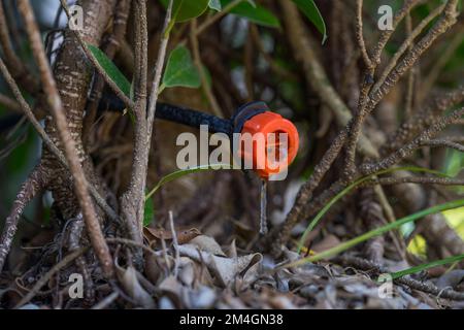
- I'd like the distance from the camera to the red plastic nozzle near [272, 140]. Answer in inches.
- 12.4 in
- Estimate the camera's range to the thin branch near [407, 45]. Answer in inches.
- 12.7 in
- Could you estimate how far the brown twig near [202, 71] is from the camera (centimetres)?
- 42.3 cm
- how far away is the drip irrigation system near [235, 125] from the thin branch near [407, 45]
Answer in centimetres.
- 7.1 cm
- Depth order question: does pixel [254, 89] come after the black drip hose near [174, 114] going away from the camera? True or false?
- true
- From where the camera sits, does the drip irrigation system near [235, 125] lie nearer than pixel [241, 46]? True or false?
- true
